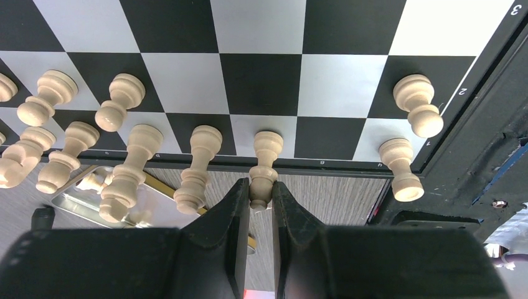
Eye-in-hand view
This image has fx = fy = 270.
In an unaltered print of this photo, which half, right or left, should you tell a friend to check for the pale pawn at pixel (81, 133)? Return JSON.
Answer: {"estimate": "left"}
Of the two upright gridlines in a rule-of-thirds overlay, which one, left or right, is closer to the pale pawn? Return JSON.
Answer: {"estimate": "left"}
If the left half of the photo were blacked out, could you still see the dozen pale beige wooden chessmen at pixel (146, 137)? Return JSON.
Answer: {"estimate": "no"}
